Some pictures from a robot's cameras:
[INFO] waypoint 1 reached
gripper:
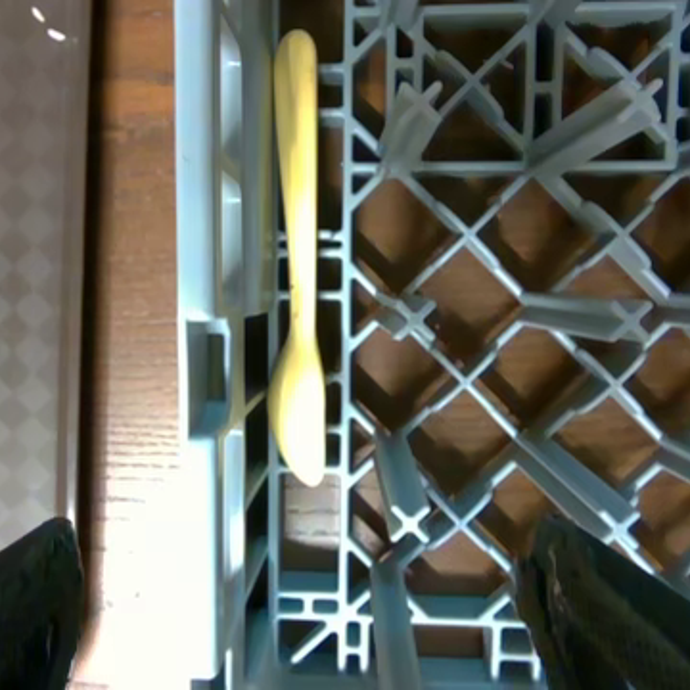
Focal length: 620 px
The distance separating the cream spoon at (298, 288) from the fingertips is 5.4 in.
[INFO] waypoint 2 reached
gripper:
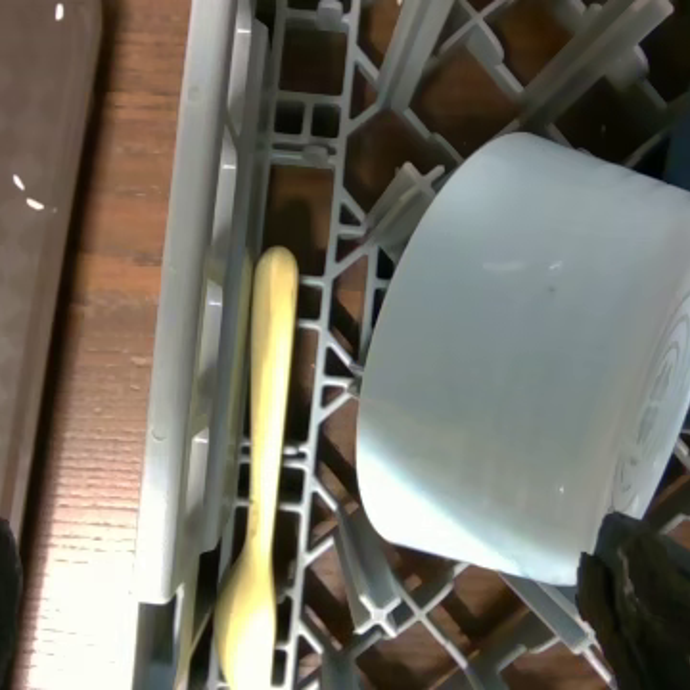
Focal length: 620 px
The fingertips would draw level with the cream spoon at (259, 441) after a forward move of 4.3 in.
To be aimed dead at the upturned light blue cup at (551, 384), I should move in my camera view up.
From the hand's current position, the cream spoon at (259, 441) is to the left.
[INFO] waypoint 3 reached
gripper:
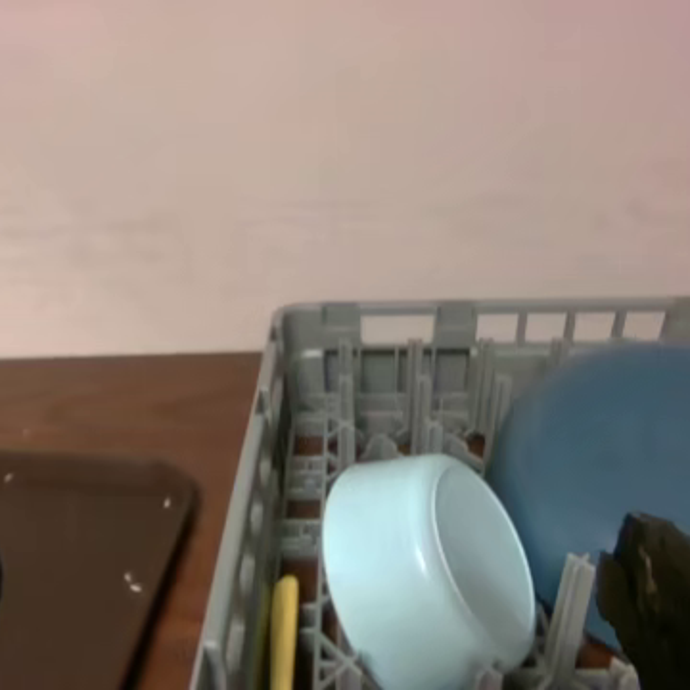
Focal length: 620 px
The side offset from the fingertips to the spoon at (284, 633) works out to 0.2 in to the left.
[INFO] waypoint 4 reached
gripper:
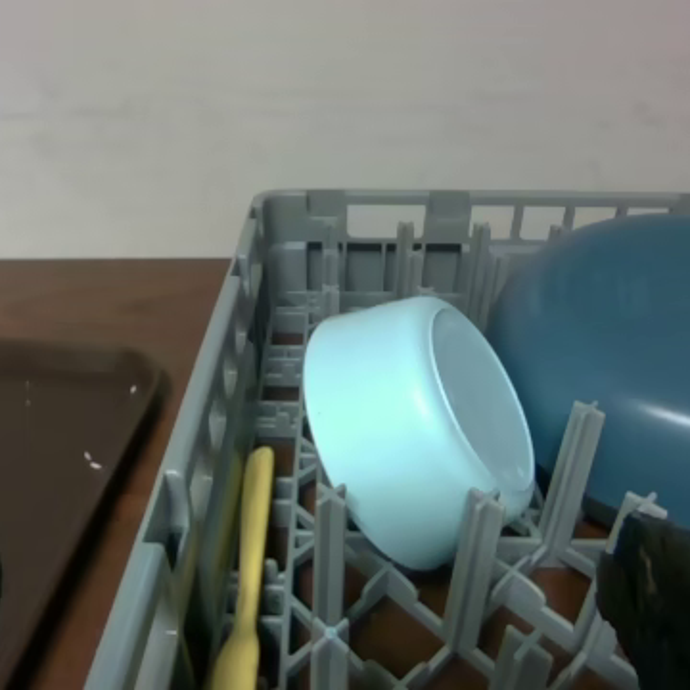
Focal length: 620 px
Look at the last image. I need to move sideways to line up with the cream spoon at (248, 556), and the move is 0.8 in to the left.
